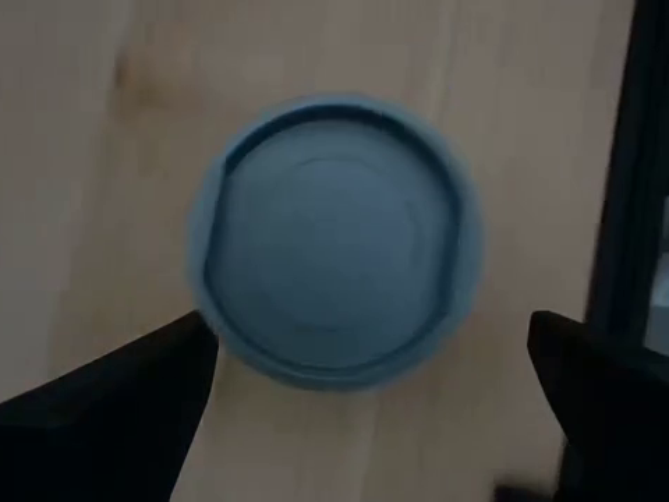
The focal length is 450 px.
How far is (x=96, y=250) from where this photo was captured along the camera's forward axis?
0.128m

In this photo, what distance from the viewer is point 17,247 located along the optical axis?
0.126 m

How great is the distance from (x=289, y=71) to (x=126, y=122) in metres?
0.050

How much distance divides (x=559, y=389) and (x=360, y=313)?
46 mm

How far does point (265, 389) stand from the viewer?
0.131 m

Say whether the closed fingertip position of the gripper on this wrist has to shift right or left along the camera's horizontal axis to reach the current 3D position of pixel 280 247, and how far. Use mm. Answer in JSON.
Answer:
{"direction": "left", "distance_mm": 24}

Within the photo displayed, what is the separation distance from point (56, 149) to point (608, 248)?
0.555 ft

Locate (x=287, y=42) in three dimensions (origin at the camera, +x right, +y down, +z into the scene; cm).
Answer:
(-1.4, -6.3, 13.6)

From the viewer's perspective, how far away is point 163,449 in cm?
8.0

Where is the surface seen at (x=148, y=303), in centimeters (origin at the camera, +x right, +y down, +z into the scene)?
(-5.3, 1.5, 12.9)

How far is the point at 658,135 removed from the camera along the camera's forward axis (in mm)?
141

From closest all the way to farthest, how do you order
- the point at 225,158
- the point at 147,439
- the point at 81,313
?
the point at 147,439, the point at 225,158, the point at 81,313

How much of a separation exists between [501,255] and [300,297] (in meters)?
0.070

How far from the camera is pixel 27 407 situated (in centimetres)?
6.0

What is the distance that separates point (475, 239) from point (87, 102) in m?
0.114

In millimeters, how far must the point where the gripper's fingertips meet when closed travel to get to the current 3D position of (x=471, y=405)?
49

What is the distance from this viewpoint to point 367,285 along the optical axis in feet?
0.352

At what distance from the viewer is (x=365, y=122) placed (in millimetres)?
107

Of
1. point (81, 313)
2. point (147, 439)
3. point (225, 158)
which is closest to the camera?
point (147, 439)

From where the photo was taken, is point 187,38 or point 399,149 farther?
point 187,38

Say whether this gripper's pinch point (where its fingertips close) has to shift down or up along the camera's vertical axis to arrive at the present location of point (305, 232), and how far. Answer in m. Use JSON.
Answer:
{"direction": "up", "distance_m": 0.025}

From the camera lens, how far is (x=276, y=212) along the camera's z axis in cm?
10.6

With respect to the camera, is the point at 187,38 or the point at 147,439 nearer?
the point at 147,439

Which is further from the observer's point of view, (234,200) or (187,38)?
(187,38)

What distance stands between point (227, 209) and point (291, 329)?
0.031 metres

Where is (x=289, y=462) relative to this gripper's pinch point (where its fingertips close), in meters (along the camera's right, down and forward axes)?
(-0.025, 0.042, 0.022)

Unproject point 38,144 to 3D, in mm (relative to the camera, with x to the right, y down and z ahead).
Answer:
(-84, -30, 128)
